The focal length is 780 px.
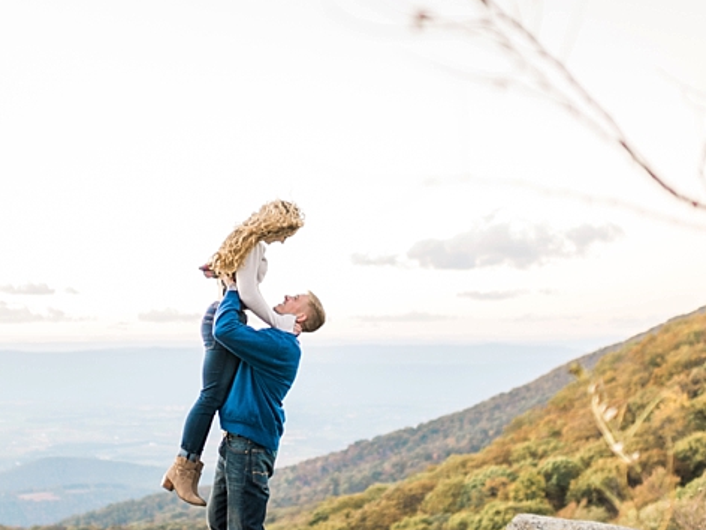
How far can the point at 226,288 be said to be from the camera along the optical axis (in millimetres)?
4857

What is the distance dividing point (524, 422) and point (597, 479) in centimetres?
1270

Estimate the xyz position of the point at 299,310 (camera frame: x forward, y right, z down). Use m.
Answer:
(4.97, -0.35, 0.29)

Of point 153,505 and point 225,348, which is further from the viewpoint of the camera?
point 153,505

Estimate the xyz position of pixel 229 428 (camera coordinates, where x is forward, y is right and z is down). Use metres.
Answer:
(4.79, -0.77, 1.01)

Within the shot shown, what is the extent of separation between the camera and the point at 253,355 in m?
4.69

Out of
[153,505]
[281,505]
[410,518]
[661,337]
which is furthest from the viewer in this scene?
[153,505]

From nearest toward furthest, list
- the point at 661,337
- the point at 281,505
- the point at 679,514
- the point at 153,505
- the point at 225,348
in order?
the point at 225,348, the point at 679,514, the point at 661,337, the point at 281,505, the point at 153,505

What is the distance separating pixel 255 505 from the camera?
15.8 feet

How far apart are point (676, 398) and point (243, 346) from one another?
116 inches

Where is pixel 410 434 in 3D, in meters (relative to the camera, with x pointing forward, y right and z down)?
(51.43, 3.44, 10.79)

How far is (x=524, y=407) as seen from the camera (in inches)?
1817

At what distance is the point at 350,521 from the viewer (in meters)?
21.3

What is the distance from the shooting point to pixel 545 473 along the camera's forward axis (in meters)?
18.9

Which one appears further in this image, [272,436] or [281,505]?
[281,505]

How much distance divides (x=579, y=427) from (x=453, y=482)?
4.20 meters

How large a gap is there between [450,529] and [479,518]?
29.6 inches

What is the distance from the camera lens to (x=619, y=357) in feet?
96.1

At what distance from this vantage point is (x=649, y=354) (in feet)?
84.7

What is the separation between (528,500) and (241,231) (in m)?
14.7

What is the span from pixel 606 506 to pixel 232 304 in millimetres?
14501

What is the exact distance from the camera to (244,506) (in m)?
4.79

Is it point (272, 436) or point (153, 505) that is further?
point (153, 505)
